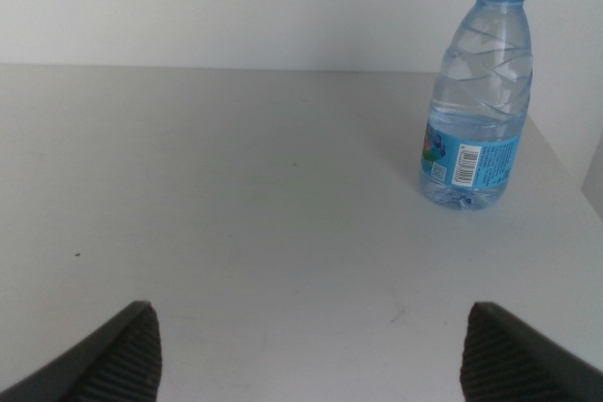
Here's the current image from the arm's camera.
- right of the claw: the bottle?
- yes
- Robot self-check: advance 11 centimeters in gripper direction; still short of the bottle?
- yes
